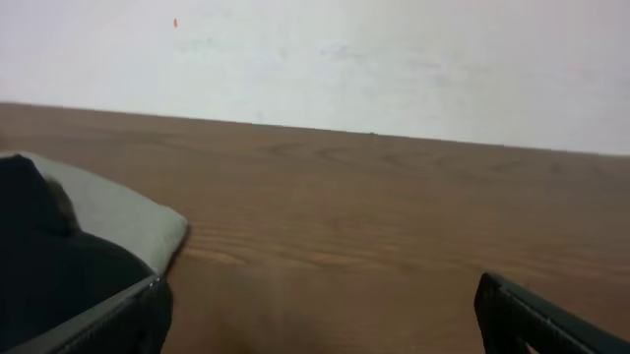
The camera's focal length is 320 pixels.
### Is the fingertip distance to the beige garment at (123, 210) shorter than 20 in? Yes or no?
Yes

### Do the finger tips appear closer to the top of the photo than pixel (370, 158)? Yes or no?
No.

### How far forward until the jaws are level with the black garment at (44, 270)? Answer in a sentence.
Ignoring sideways offset, the black garment at (44, 270) is ahead of the fingertips along the tool axis by 7.1 cm.

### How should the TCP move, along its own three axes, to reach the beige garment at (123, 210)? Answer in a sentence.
In the end effector's own frame, reaching the beige garment at (123, 210) takes a move of 17.7 cm to the left, 8.3 cm down and 17.6 cm forward.

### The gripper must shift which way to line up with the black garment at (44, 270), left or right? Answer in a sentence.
To center on the black garment at (44, 270), the arm must translate left.

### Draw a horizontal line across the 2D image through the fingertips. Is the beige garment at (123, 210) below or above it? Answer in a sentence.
The beige garment at (123, 210) appears above the fingertips in the 2D image.

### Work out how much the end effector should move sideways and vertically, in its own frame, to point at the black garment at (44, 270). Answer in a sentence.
The alignment correction needed for the black garment at (44, 270) in the gripper's frame is 15.9 cm to the left and 5.8 cm down.

